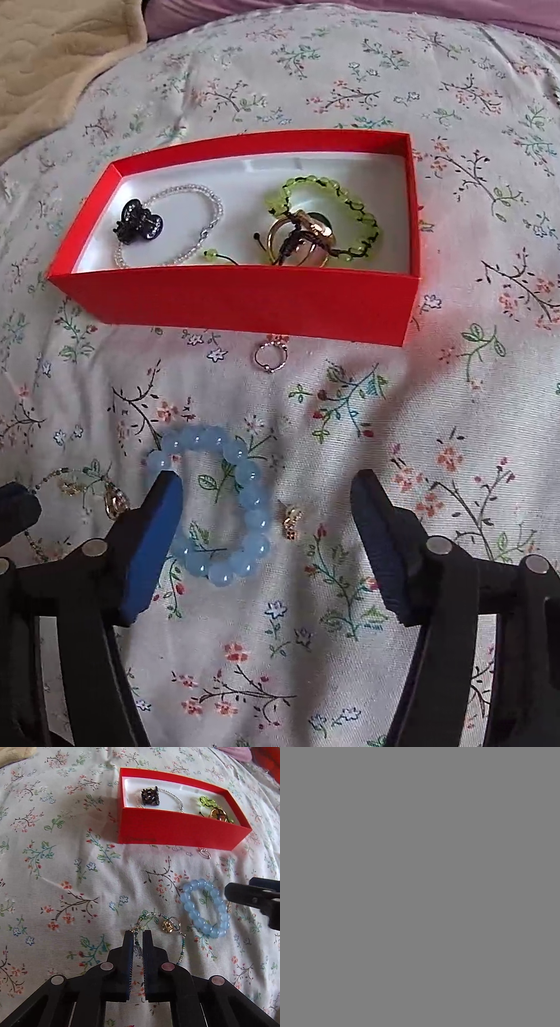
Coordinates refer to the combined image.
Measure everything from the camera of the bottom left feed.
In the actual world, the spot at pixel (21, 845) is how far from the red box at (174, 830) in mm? 197mm
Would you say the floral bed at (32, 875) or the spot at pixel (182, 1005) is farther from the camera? The floral bed at (32, 875)
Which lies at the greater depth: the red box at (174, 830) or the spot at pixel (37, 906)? The red box at (174, 830)
